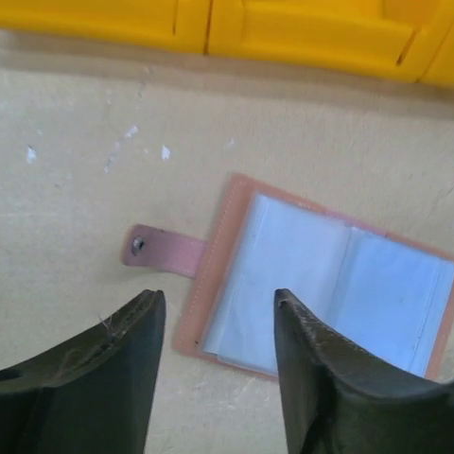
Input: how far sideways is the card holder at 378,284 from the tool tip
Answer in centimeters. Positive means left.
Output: -9.3
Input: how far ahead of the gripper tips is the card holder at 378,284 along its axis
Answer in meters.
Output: 0.061
